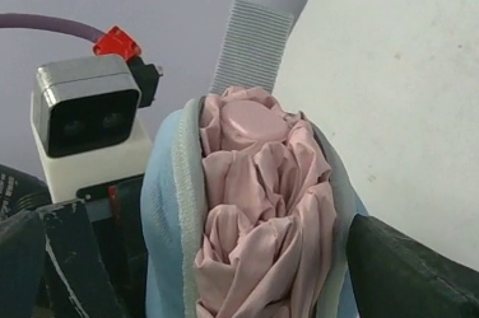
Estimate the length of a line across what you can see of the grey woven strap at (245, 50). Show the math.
True size ≈ 2.1 cm
Opposite edges: (223, 45), (281, 60)
Size in pixels = sqrt((281 - 223)^2 + (60 - 45)^2) = 60 px
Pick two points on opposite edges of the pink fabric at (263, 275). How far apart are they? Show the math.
True size ≈ 3.4 cm
Opposite edges: (195, 273), (324, 278)
Size in pixels = sqrt((324 - 195)^2 + (278 - 273)^2) = 129 px
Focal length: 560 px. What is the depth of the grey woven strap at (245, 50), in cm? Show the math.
Distance from the camera = focal length * true size / size in pixels = 560 * 2.1 / 60 = 19.6 cm
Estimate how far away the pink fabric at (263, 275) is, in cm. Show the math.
Distance from the camera = focal length * true size / size in pixels = 560 * 3.4 / 129 = 14.8 cm
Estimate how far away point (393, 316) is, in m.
0.114
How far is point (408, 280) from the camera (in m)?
0.105
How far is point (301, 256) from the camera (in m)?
0.139
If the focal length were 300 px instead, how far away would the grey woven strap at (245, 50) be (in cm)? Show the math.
Distance from the camera = focal length * true size / size in pixels = 300 * 2.1 / 60 = 10.5 cm
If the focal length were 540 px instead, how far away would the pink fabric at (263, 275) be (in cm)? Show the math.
Distance from the camera = focal length * true size / size in pixels = 540 * 3.4 / 129 = 14.2 cm
